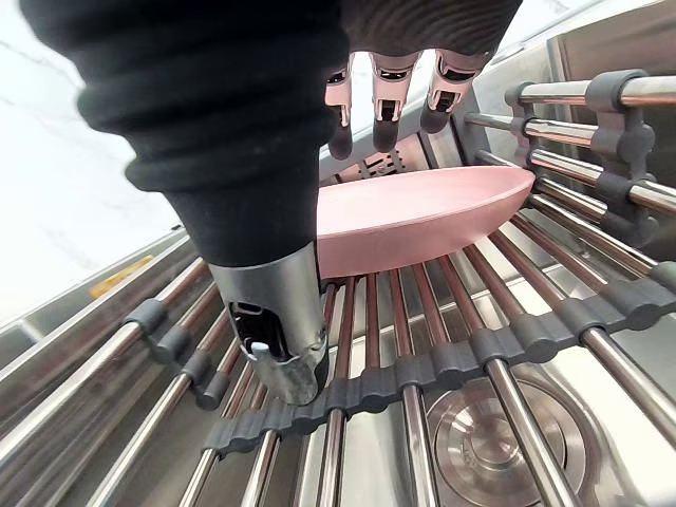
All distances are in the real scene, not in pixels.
**Question:** Calculate the distance from point (118, 76) to point (132, 146). Tell me briefly.
**Answer:** That's roughly 0.8 centimeters.

**Question:** Give me the depth of point (185, 425). Tell me briefly.
**Answer:** Around 11.3 centimeters.

**Question:** which one closer to camera, point (118, 76) or point (462, 48)? Tell me briefly.
**Answer:** Point (118, 76).

